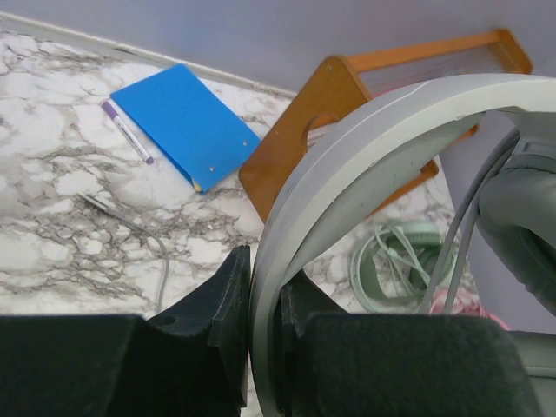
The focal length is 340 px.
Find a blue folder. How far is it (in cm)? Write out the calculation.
Location: (197, 132)
Edge pixels: (147, 77), (233, 170)
Apparent size = sqrt((233 - 147)^2 + (170 - 77)^2) = 127 px
Actual size: about 22.8 cm
Depth = focal length * actual size / apparent size = 340 * 22.8 / 127 = 61.0 cm
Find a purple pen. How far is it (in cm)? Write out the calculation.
Location: (107, 106)
Edge pixels: (103, 102), (151, 164)
Apparent size = sqrt((151 - 103)^2 + (164 - 102)^2) = 78 px
Actual size: about 12.7 cm
Depth = focal length * actual size / apparent size = 340 * 12.7 / 78 = 55.4 cm
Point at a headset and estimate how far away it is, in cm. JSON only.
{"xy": [375, 149], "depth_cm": 9.5}
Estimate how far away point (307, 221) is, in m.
0.100
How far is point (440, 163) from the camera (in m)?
0.922
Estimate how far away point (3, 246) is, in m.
0.426
